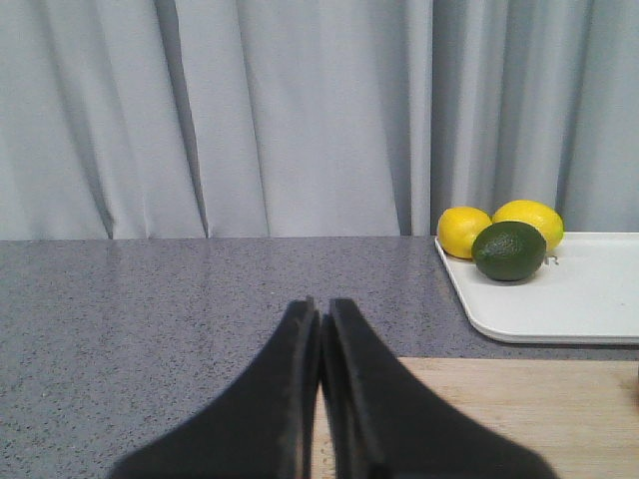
**nearer the camera? the point at (335, 268) or the point at (15, 430)**
The point at (15, 430)

**The point at (540, 116) or the point at (155, 404): which one is nearer the camera?**
The point at (155, 404)

**Determine whether the point at (30, 442) is positioned farther from the camera than the point at (21, 136). Write 1 for yes and 0 for no.**
0

**In this photo, does the point at (254, 418) lie less than 20 cm from the point the shot was taken from? Write 1 for yes and 0 for no.**
1

**The point at (21, 136) from the point at (540, 116), distance, in centimetres?**
70.1 cm

